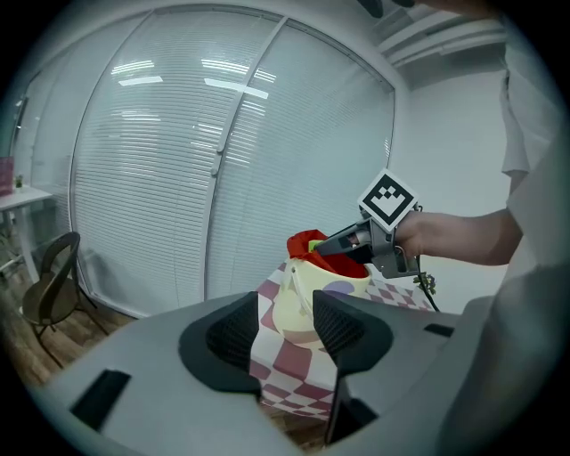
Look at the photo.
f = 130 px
Prompt: The spot at pixel <291, 267> is less than 34 cm from camera, true?
Response: Yes.

Prompt: Is the spot at pixel <228, 137> at a shallower depth than the spot at pixel <300, 174>?
Response: Yes.

Prompt: Which is nearest the camera out of the spot at pixel <282, 106> and the spot at pixel <249, 285>?
Response: That's the spot at pixel <282, 106>.

Prompt: Need depth of the spot at pixel <241, 232> from the camera. In cm, please.
Response: The spot at pixel <241, 232> sits about 68.9 cm away.

Prompt: camera to the spot at pixel <177, 225> distance pls
In cm, please.
Response: Estimated at 55.5 cm.

Prompt: Q: distance between the spot at pixel <282, 106> and the spot at pixel <249, 285>? In cm, please.
Response: Close to 104.6 cm.

